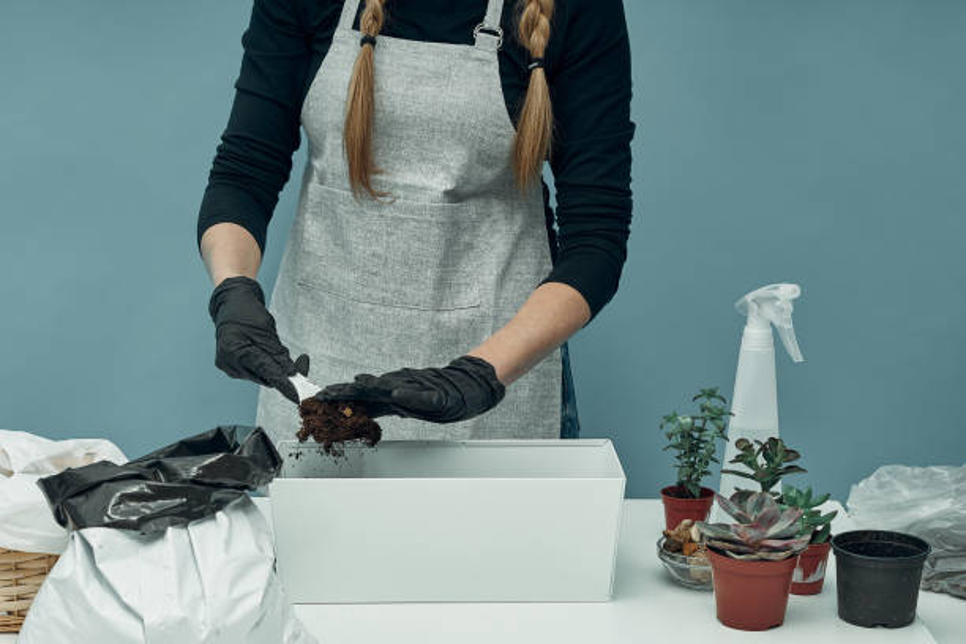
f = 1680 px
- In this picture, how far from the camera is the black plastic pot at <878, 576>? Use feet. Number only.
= 5.6
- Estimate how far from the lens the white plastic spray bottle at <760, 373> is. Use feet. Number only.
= 6.3
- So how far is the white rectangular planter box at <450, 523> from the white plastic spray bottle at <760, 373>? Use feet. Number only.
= 1.4
